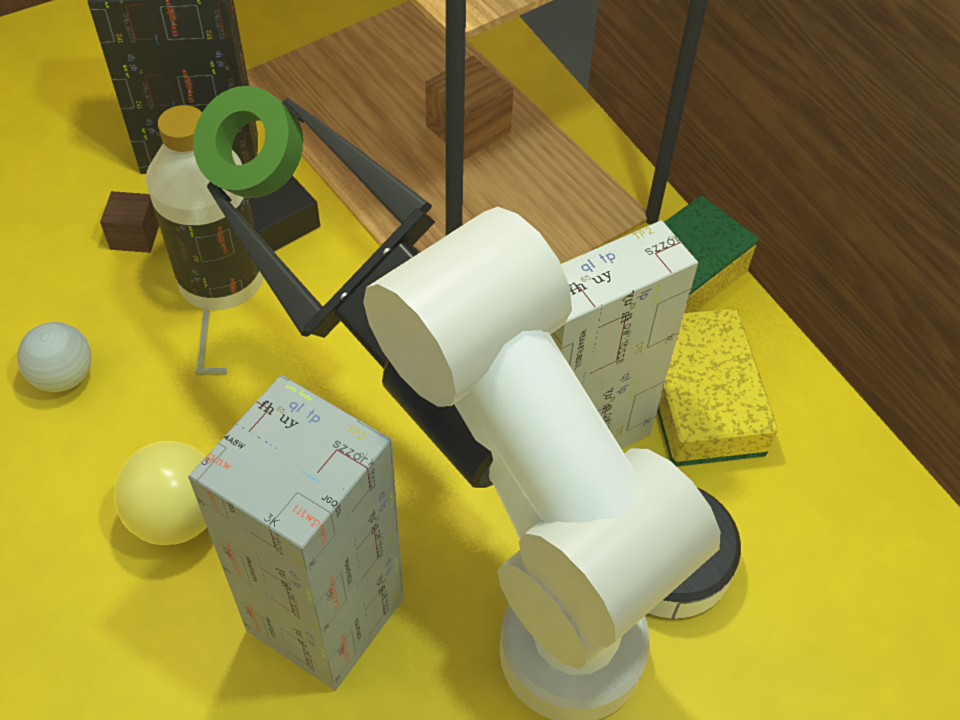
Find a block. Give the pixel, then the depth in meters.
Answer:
(129, 222), 0.875 meters

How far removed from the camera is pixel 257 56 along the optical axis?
103.3cm

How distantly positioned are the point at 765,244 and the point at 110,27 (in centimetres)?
81.5

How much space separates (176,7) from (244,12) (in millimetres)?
261

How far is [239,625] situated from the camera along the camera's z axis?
0.728 meters

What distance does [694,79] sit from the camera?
53.36 inches

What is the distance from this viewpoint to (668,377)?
2.628 feet

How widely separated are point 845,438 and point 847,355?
0.519 m

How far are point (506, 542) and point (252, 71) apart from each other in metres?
0.501

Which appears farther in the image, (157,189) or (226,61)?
(226,61)

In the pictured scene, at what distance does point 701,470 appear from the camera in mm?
800

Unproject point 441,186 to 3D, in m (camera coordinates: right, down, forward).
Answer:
(-0.031, -0.142, 0.941)

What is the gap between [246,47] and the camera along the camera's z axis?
1040mm

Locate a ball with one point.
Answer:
(54,357)

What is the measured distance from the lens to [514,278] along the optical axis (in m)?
0.532

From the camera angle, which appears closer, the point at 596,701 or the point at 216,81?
the point at 596,701

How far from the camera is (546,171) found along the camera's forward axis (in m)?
0.953

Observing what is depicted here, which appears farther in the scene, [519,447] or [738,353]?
[738,353]

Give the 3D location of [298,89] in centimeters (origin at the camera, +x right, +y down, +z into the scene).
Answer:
(-15.8, -23.6, 100.3)
